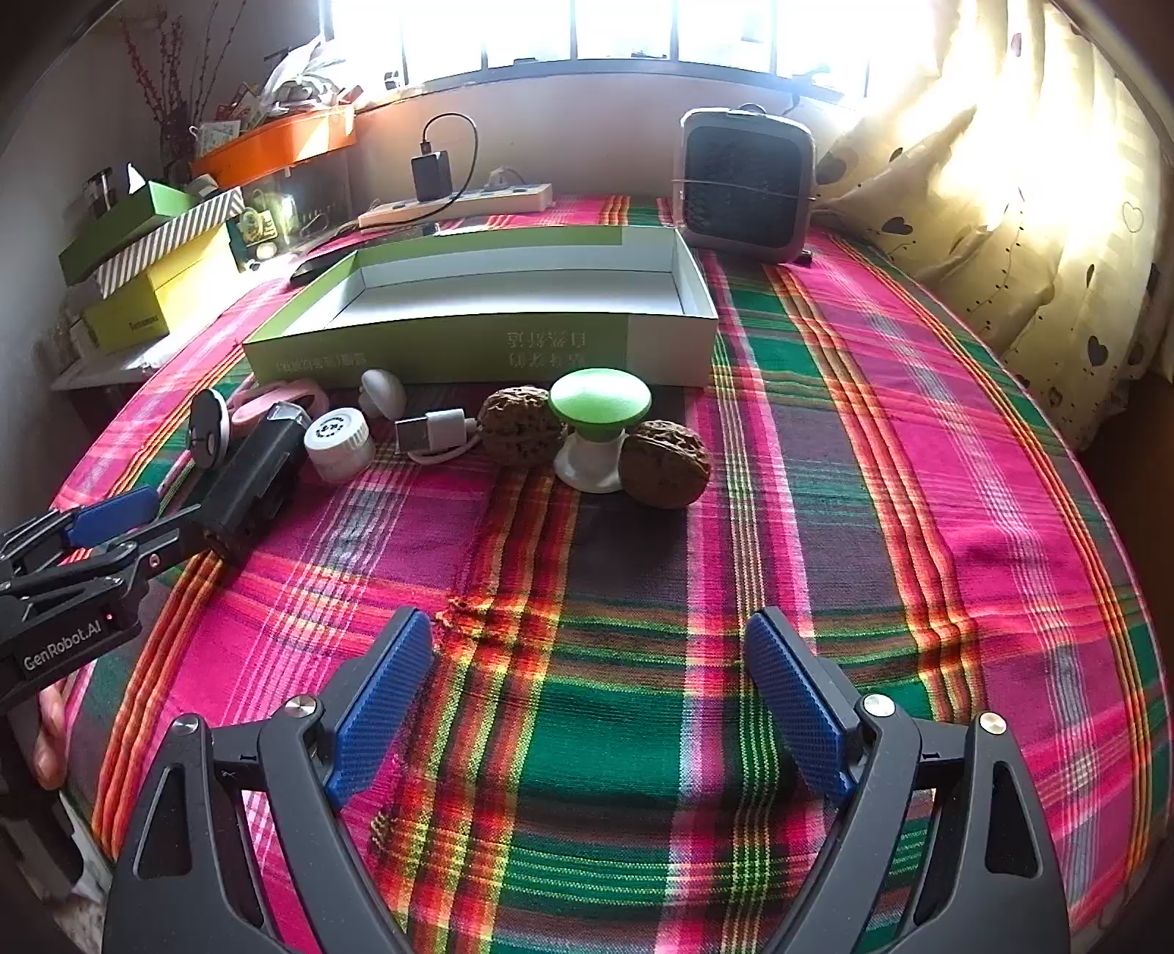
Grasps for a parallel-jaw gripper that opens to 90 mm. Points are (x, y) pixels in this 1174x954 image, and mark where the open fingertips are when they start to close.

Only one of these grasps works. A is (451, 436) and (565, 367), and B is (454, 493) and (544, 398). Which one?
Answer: B

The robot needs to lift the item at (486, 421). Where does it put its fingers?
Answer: [[465, 453], [718, 476]]

